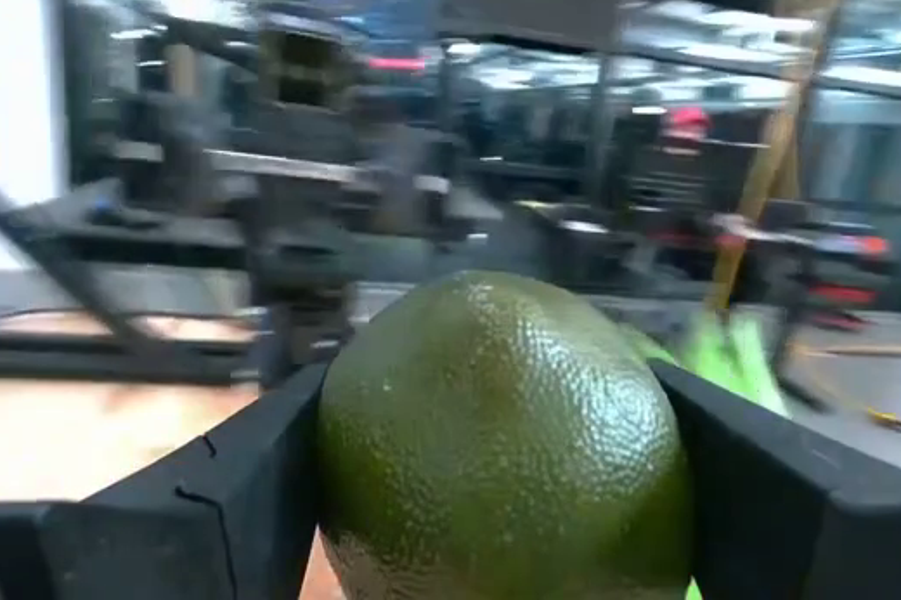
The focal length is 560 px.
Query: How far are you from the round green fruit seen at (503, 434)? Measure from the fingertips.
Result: 3.5 cm
